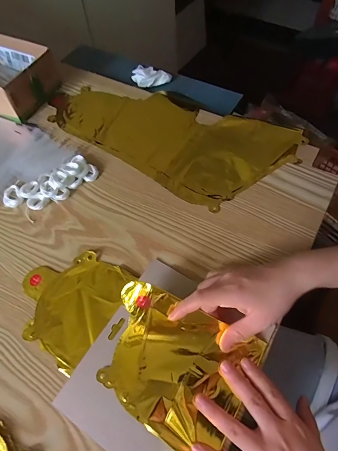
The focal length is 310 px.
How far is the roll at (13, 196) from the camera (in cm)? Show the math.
Endpoints: (13, 184), (13, 208)
Actual span ≈ 3.5 cm
Span in pixels = 208 - 184 = 24 px
Depth = focal length * actual span / span in pixels = 310 * 3.5 / 24 = 45.2 cm
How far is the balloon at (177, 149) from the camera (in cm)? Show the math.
Endpoints: (55, 98), (297, 162)
Actual span ≈ 41.6 cm
Span in pixels = sqrt((297 - 55)^2 + (162 - 98)^2) = 250 px
Depth = focal length * actual span / span in pixels = 310 * 41.6 / 250 = 51.6 cm
